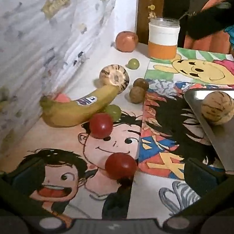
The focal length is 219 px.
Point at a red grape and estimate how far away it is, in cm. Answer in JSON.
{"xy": [120, 165], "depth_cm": 21.2}
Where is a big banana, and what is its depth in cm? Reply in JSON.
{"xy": [80, 106], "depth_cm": 28.5}
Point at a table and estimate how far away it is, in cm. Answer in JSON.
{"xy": [159, 185], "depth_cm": 20.6}
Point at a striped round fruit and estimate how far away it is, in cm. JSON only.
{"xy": [218, 111], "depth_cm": 29.1}
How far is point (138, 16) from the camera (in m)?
0.620
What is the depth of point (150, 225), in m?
0.057
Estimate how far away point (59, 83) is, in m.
0.304
